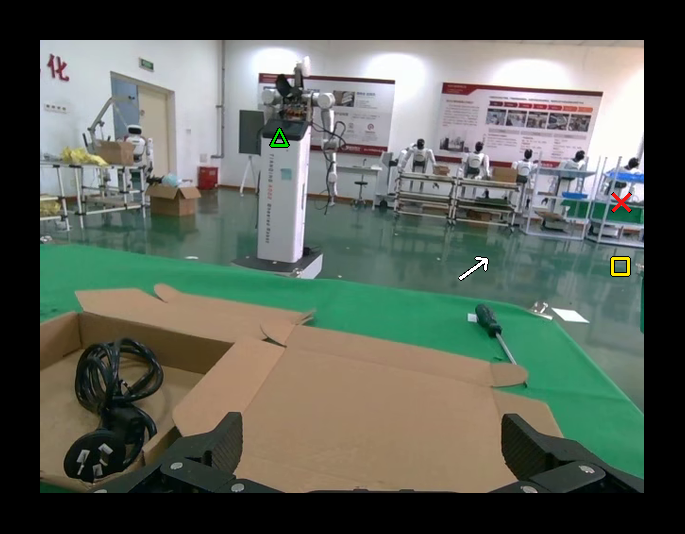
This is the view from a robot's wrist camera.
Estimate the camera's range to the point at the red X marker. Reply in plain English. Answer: Roughly 4.88 meters.
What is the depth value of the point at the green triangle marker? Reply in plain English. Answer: About 2.40 meters from the camera.
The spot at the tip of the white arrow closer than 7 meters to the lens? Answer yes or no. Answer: yes
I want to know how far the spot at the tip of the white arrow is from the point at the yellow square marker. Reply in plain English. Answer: About 1.66 meters, straight-line.
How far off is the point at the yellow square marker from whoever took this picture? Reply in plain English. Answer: Maybe 4.36 meters.
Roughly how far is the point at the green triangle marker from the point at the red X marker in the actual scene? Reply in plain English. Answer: The distance is about 4.82 meters.
